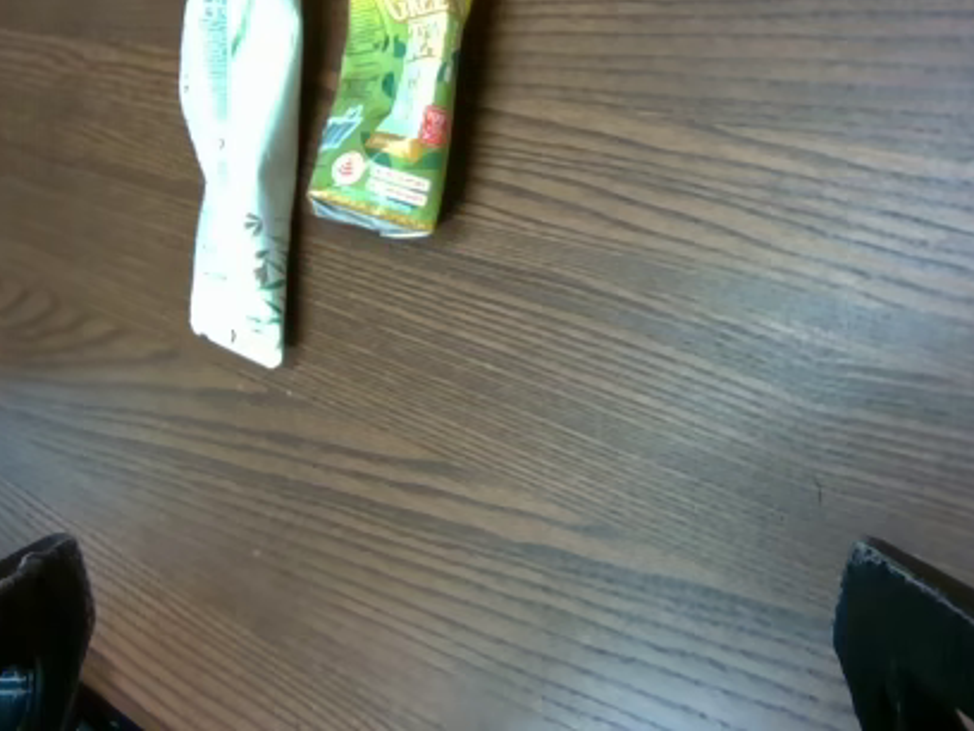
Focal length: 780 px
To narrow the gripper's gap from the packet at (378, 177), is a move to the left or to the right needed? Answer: left
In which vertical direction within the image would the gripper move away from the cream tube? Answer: down
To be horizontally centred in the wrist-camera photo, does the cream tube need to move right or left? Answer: right
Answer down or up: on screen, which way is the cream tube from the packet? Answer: up
